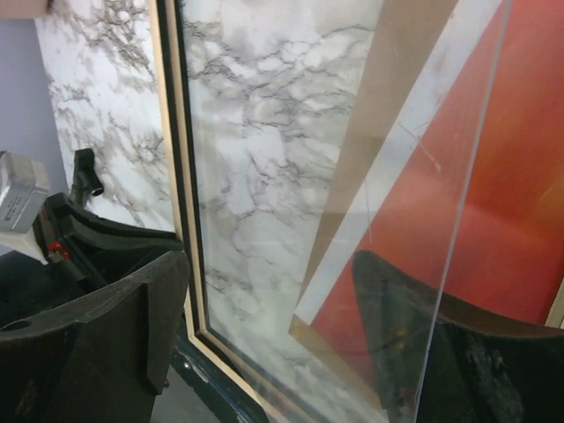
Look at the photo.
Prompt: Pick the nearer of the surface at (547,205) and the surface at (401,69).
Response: The surface at (547,205)

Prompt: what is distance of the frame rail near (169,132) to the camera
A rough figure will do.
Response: Approximately 13 inches

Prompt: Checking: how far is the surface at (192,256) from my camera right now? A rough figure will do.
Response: Approximately 15 inches

